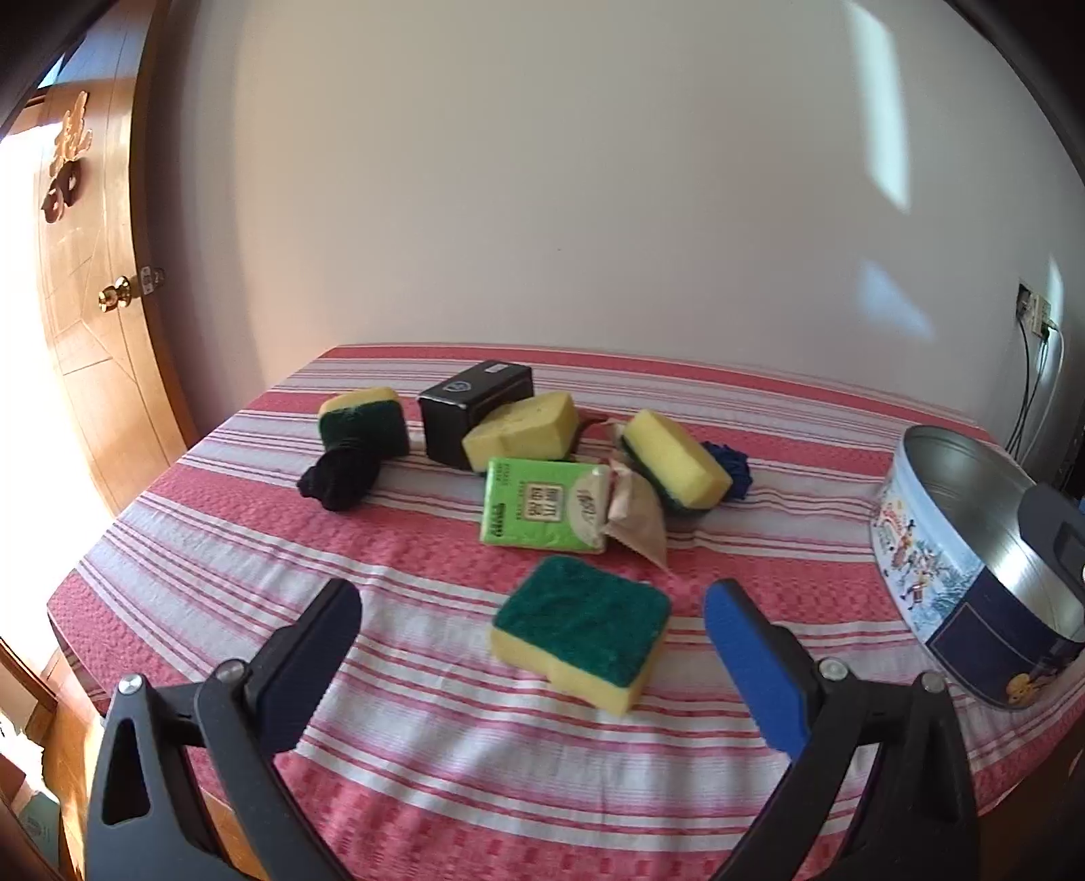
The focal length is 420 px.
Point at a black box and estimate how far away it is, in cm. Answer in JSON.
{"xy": [458, 402], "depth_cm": 28.1}
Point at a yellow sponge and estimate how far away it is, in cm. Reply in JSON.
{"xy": [687, 472], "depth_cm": 23.4}
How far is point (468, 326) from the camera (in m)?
0.573
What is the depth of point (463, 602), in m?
0.208
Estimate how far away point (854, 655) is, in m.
0.157
